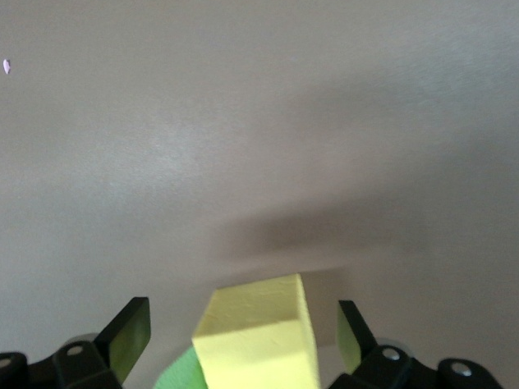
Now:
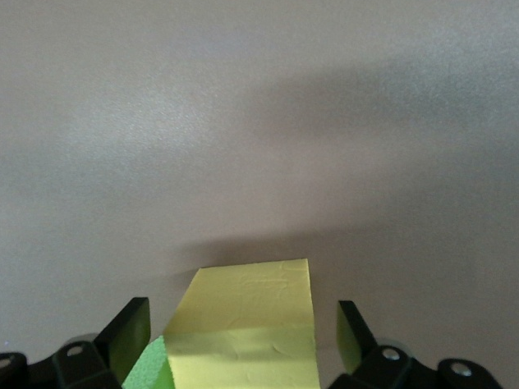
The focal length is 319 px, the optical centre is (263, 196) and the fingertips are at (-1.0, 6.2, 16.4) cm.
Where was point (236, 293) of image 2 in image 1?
[244, 304]
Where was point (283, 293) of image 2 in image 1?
[279, 301]
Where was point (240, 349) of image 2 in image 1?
[250, 346]
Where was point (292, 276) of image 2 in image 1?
[286, 287]
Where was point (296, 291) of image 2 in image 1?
[289, 299]
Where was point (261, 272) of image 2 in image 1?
[263, 287]
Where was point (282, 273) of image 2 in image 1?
[278, 286]
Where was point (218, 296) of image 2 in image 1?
[231, 308]
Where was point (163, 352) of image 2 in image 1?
[194, 353]
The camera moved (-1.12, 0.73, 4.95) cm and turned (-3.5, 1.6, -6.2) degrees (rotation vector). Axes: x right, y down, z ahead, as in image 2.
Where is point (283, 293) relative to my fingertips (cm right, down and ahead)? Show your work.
Same point in image 1: (279, 301)
Lens distortion: small
With the camera's turn undone = (279, 301) rotated by (3.5, -1.6, 6.2) degrees = (260, 280)
Disparity in x = 260 − 283 = -23 px
Pixels from centre = 260 − 263 = -3 px
Depth = (focal length × move right − pixels from centre × move ahead) / disparity = (319 × (-1.12) − (-3) × 4.95) / (-23) = (-357.28 − (-14.85)) / (-23) = -342.43 / (-23) = 14.9 cm
Right of the camera = (x − centre x) × depth / focal length = (283 − 263) × 14.9 / 319 = 0.9 cm
Down from the camera = (y − centre y) × depth / focal length = (293 − 196) × 14.9 / 319 = 4.5 cm
From the fingertips = (right, down, depth) − fingertips = (0.9, 4.5, 14.9) − (-1.0, 6.2, 16.4) = (1.9, -1.7, -1.5) cm
Would closing now pinch that exact spot? maybe
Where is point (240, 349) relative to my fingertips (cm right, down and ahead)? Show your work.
Same point in image 1: (250, 346)
Lens distortion: small
With the camera's turn undone = (250, 346) rotated by (3.5, -1.6, 6.2) degrees = (227, 320)
Disparity in y = 320 − 349 = -29 px
Pixels from centre = 320 − 196 = 124 px
Depth = (focal length × move down − pixels from centre × move ahead) / disparity = (319 × 0.73 − 124 × 4.95) / (-29) = (232.87 − 613.8) / (-29) = -380.93 / (-29) = 13.1 cm
Right of the camera = (x − centre x) × depth / focal length = (240 − 263) × 13.1 / 319 = -0.9 cm
Down from the camera = (y − centre y) × depth / focal length = (349 − 196) × 13.1 / 319 = 6.3 cm
From the fingertips = (right, down, depth) − fingertips = (-0.9, 6.3, 13.1) − (-1.0, 6.2, 16.4) = (0.1, 0.1, -3.3) cm
Would closing now pinch that exact spot? maybe
